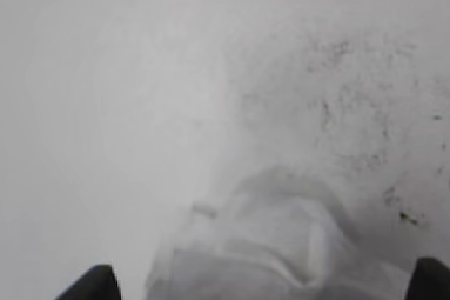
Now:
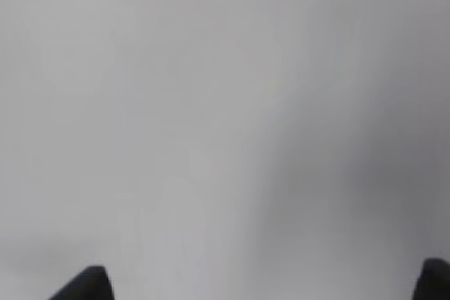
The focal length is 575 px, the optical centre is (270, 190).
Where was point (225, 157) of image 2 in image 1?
out of view
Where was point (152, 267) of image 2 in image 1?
out of view
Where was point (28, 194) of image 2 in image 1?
out of view
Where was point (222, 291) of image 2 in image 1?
out of view
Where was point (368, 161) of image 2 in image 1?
out of view
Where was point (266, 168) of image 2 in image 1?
out of view
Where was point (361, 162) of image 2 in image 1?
out of view
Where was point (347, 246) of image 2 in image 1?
out of view
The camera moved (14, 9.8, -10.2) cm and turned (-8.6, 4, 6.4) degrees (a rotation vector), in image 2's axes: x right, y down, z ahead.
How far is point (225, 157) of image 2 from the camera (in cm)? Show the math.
In image 1: out of view, so can't triangulate
Depth ≈ 28.3 cm
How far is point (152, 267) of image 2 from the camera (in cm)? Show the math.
In image 1: out of view, so can't triangulate
Depth ≈ 29.6 cm
